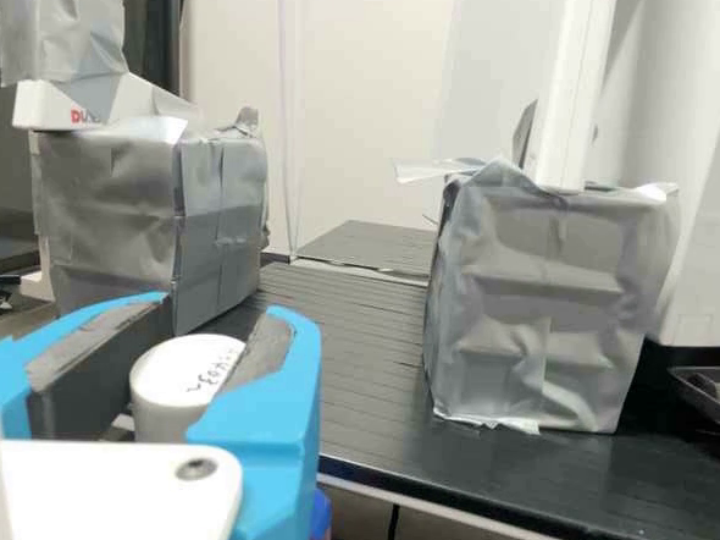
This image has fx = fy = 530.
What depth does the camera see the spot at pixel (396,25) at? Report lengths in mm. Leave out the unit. 955
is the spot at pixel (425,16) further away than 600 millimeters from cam yep
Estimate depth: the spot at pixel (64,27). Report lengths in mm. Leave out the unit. 279
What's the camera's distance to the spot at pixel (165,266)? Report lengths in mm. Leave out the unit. 293
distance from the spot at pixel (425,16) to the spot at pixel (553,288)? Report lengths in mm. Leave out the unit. 833
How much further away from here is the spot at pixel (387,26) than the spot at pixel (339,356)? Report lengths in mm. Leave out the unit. 650
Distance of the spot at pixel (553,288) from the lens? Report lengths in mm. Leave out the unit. 237
